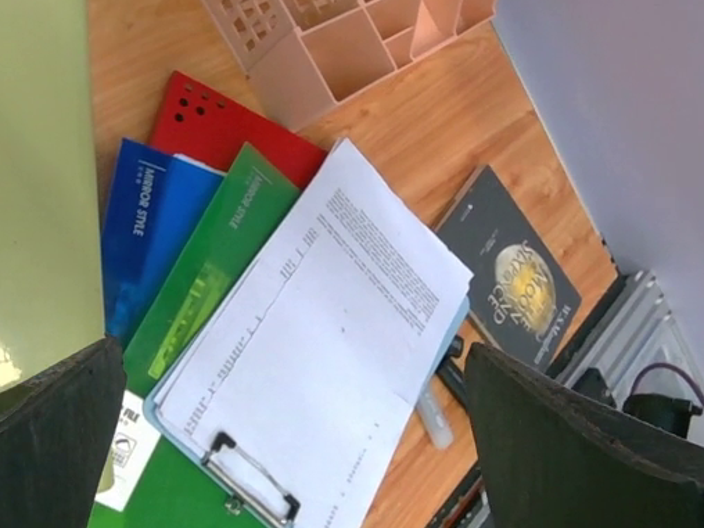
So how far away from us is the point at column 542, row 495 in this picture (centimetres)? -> Roughly 10.5 centimetres.
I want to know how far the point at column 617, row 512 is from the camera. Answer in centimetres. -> Roughly 8.2 centimetres.
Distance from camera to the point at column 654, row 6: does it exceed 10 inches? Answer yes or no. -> Yes.
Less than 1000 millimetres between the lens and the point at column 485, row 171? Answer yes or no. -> Yes.
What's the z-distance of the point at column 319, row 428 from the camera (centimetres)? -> Roughly 49.6 centimetres.
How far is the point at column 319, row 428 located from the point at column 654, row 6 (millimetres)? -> Roughly 620 millimetres.
